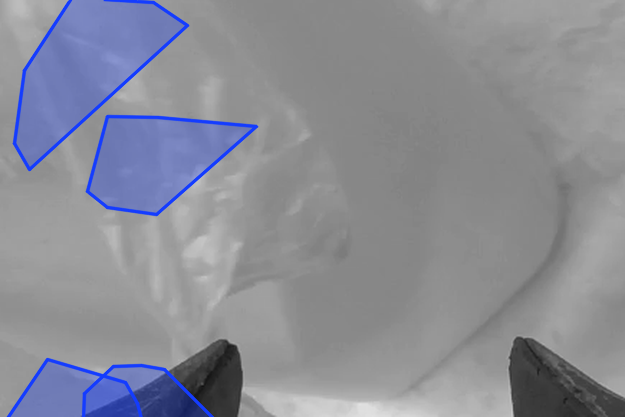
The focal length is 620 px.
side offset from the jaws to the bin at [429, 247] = 2.0 cm to the right.
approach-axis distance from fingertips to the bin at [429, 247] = 9.9 cm.
